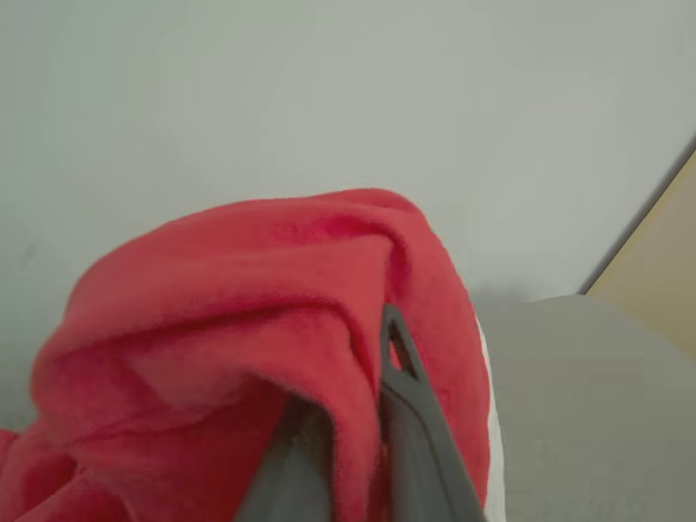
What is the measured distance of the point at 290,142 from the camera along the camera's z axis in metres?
0.36

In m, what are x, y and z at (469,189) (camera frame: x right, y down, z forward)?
(0.146, -0.086, 0.502)

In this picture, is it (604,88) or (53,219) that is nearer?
(53,219)

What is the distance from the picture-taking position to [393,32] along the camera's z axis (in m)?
0.34

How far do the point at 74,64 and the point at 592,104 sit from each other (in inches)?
21.30

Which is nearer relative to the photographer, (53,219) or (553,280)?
(53,219)

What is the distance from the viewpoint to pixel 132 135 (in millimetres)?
298

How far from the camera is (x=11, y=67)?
0.25m

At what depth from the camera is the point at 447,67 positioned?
38.7 cm

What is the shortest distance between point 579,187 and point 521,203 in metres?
0.13

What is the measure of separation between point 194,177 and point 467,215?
33.3cm

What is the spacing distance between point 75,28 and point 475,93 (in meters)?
0.33

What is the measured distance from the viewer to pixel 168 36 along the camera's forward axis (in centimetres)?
27.5

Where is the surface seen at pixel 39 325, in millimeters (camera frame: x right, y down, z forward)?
(-254, 53, 344)

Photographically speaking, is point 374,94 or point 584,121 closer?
point 374,94

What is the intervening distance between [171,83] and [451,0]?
234 millimetres

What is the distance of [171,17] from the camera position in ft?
0.89

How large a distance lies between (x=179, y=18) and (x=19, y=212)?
169 millimetres

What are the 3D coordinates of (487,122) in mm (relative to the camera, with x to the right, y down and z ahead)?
(149, -150, 450)

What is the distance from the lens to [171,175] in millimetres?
327

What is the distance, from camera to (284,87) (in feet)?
1.08

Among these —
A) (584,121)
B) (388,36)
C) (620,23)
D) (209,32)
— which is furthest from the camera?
(584,121)

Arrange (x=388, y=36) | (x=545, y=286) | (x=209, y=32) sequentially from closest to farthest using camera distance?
1. (x=209, y=32)
2. (x=388, y=36)
3. (x=545, y=286)
